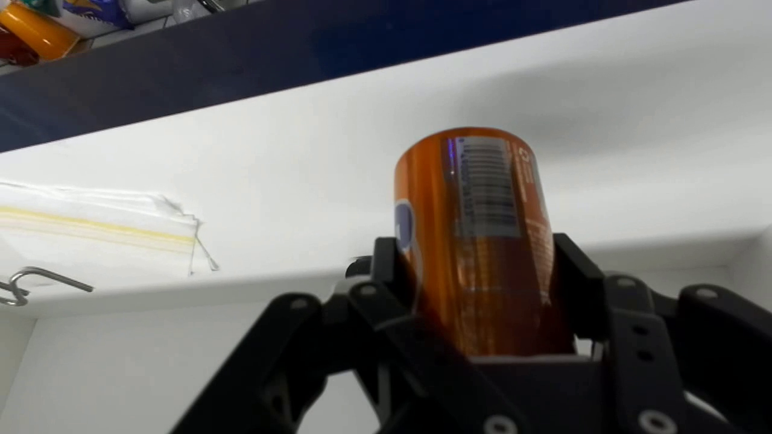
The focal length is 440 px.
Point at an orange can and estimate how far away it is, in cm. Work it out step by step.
Pixel: (470, 208)
Edge pixels: (406, 262), (551, 232)
Size in the image = √((551 - 406)² + (262 - 232)²) = 148 px
True size ≈ 4.9 cm
Distance = focal length × true size / size in the image = 440 × 4.9 / 148 = 14.6 cm
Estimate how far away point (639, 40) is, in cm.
18.1
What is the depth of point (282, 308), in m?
0.11
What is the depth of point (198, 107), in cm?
22.4
